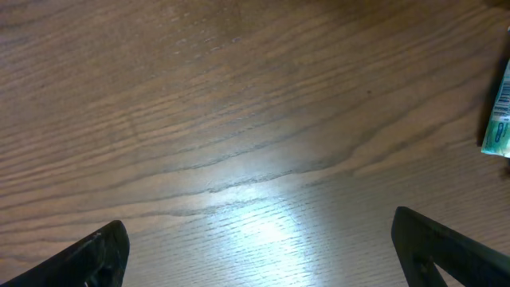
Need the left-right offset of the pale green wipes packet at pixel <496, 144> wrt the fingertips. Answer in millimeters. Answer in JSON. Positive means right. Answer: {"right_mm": 187}
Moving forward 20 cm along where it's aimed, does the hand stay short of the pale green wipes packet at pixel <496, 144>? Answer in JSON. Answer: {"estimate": false}
